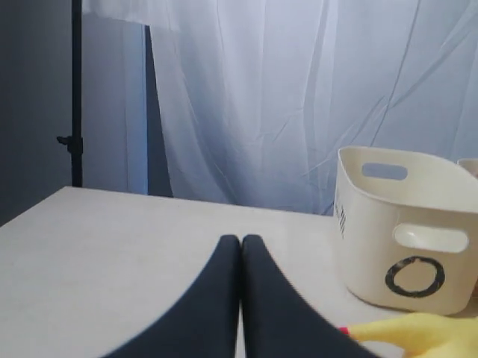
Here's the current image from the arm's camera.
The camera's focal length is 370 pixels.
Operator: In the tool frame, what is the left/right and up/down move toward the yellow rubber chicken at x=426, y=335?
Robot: Right: 0.16 metres / down: 0.17 metres.
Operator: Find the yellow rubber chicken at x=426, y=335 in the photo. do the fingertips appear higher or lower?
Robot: Higher.
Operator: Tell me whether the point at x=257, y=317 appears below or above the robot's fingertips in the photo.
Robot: Below.
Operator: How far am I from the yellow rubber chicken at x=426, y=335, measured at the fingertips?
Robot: About 0.27 metres.
